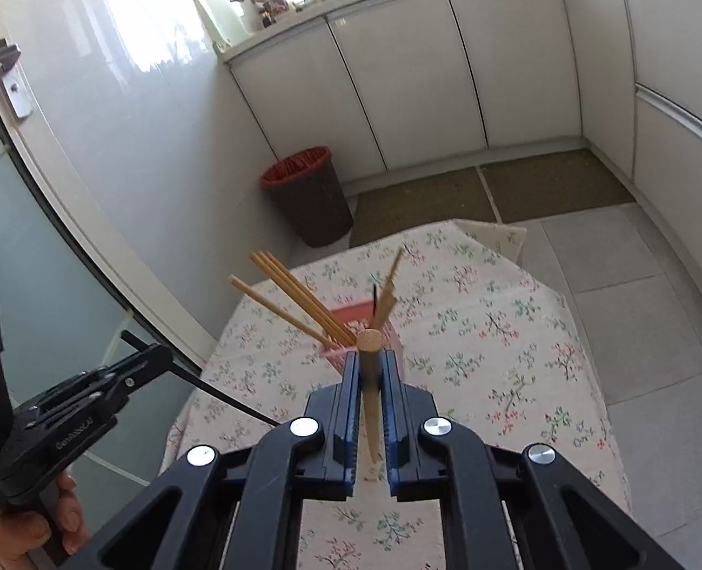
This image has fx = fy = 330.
Prompt: What's the camera depth reading for point 369,77?
Response: about 98.5 centimetres

Prompt: Tell me which of point 545,199 and point 450,271 is more distant from the lens.
Response: point 545,199

Prompt: Need to know the nearer one: point 493,501 or point 426,549.
Response: point 493,501

